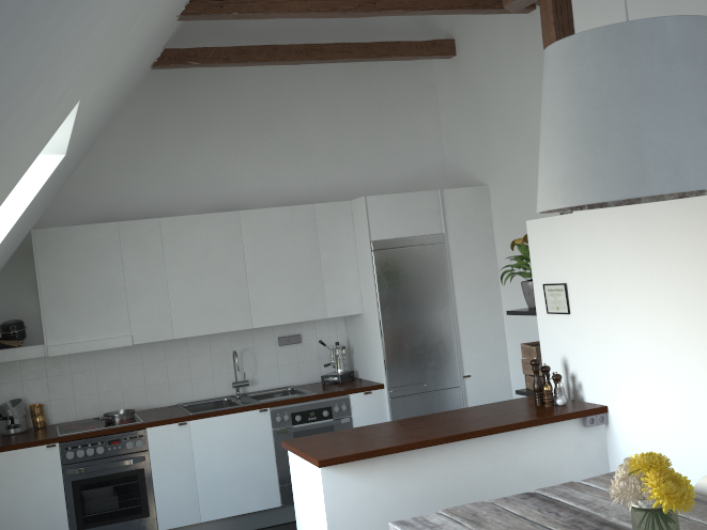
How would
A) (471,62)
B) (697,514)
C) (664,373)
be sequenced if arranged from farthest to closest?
(471,62) → (664,373) → (697,514)

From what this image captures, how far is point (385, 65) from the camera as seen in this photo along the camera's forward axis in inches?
322

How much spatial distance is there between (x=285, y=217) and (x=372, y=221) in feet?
2.24

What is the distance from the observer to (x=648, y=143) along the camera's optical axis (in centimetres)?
265

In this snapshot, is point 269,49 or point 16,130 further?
point 269,49

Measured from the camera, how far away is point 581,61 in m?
2.77

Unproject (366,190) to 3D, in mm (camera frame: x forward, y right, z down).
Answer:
(8069, 110, -632)

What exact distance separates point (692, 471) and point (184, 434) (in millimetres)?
3601

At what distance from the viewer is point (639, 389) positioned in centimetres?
491

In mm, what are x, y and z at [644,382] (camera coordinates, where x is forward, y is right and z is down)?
(4858, 1501, 604)

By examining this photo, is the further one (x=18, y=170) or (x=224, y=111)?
(x=224, y=111)

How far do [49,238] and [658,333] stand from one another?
4.26 m

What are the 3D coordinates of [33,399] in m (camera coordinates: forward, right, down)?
(7.15, -2.39, 1.01)

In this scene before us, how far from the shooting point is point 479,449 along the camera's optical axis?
5.00 meters

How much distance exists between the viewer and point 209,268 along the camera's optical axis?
7148 millimetres

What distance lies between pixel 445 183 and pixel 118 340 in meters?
3.15

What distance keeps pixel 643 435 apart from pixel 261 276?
3.34 meters

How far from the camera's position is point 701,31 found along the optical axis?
2719mm

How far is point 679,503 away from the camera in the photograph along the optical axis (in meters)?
2.88

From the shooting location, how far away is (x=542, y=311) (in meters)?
5.76

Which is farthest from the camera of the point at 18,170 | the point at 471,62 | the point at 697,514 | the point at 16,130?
the point at 471,62

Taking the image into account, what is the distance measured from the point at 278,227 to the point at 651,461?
4717mm

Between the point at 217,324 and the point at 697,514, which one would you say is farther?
the point at 217,324
